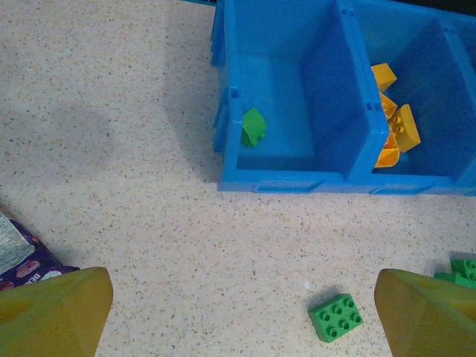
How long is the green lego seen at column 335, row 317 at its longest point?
5.1 centimetres
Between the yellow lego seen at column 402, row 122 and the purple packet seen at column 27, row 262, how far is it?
47.4 centimetres
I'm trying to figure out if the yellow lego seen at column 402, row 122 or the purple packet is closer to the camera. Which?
the purple packet
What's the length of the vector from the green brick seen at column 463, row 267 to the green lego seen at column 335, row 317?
19.6 centimetres
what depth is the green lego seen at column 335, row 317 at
30.4 centimetres
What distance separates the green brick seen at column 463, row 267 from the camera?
36.3 centimetres
